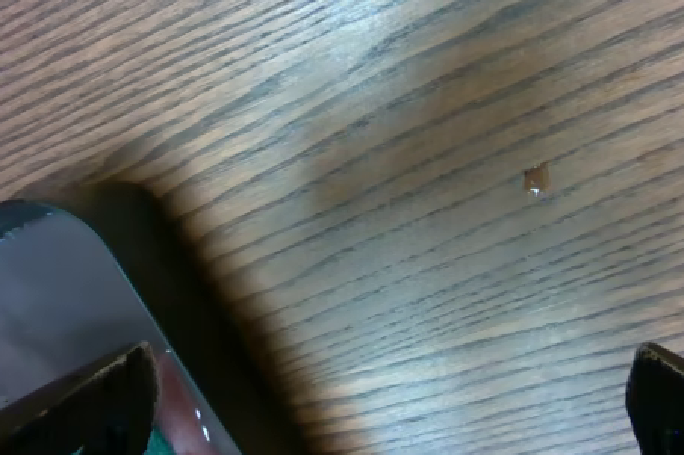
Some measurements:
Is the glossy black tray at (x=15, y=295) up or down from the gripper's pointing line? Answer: down
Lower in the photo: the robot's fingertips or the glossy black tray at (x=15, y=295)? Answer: the robot's fingertips
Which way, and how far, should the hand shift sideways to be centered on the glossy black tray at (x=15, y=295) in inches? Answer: left by 6.0 in
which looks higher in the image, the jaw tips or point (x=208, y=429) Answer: the jaw tips
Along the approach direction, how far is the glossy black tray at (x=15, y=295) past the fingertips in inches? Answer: ~3.5 in
